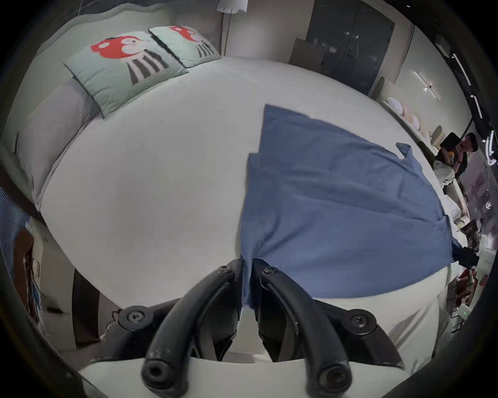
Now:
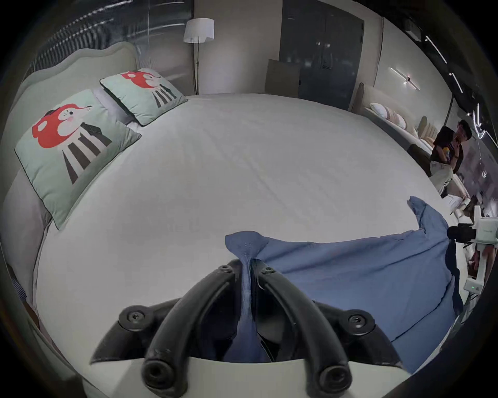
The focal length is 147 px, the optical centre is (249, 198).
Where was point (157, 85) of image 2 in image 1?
[199, 40]
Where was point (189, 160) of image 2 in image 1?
[238, 82]
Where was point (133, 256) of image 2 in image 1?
[200, 110]
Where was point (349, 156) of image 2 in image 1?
[352, 108]
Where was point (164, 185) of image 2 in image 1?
[222, 89]
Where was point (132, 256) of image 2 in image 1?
[200, 111]
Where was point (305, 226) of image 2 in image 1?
[317, 117]
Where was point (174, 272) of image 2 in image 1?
[236, 115]
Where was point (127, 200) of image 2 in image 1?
[191, 93]
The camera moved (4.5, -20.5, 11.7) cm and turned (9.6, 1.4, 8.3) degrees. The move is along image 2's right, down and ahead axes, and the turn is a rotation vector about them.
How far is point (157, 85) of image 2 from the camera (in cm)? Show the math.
Same point in image 1: (199, 40)
Lens distortion: too large to triangulate
Depth by eye: about 52.6 cm
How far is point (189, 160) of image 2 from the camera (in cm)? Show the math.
Same point in image 1: (238, 82)
Lens distortion: too large to triangulate
Depth by eye: about 30.9 cm
